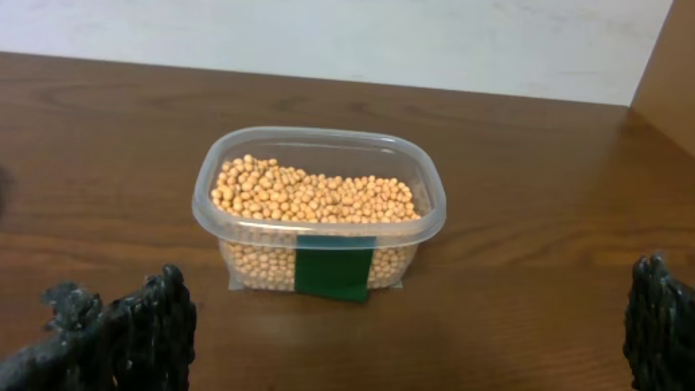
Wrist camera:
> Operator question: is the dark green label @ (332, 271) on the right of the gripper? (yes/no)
no
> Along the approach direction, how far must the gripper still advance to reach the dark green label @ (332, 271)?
14.9 cm
